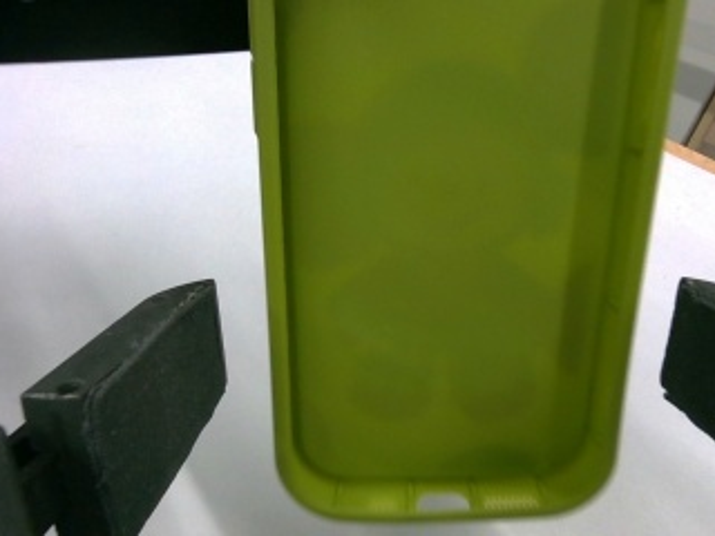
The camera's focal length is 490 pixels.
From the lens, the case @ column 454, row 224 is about 11.0 cm away.
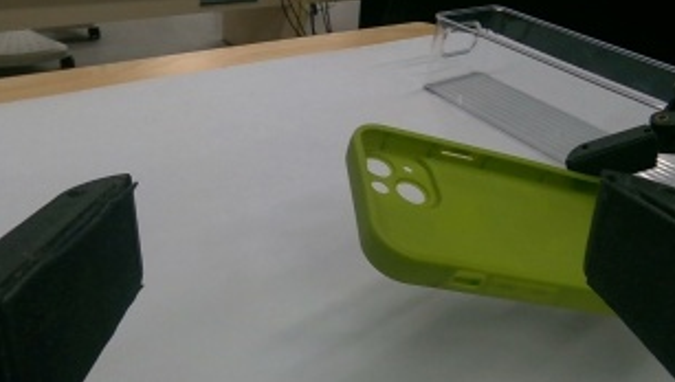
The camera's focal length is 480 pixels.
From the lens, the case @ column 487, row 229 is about 19.5 cm away.
